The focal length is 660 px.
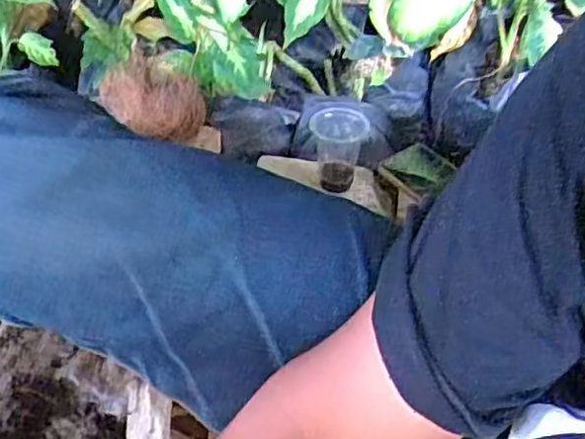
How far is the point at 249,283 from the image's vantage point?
1.269 feet

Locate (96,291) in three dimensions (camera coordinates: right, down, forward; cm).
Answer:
(-11.2, 4.1, 37.4)

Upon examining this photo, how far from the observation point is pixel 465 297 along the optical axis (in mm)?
290

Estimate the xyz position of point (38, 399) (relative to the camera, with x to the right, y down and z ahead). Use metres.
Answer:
(-0.297, 0.210, 0.764)

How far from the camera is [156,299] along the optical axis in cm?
37.8

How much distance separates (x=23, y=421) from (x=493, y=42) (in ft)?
2.812

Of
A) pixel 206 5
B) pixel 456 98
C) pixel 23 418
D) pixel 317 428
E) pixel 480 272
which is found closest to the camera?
pixel 480 272

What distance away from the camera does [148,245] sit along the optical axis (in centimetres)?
36.9

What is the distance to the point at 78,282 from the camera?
370 millimetres

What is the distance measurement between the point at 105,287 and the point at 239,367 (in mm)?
98

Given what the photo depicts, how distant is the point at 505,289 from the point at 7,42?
2.801 ft

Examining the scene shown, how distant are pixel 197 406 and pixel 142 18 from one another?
2.479 feet

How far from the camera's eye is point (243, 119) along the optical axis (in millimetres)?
936

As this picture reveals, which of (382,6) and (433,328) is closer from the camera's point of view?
(433,328)

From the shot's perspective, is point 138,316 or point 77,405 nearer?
point 138,316

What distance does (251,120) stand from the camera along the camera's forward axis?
94.0 cm

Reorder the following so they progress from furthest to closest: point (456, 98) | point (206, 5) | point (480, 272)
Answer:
point (456, 98) → point (206, 5) → point (480, 272)

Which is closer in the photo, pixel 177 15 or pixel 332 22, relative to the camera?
pixel 177 15

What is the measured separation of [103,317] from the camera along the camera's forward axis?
38.2 centimetres

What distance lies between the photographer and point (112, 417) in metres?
0.772

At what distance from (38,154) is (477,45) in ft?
2.662

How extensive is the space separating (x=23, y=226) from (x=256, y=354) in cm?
15.4

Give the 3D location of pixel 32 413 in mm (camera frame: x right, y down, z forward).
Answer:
(-300, 224, 756)
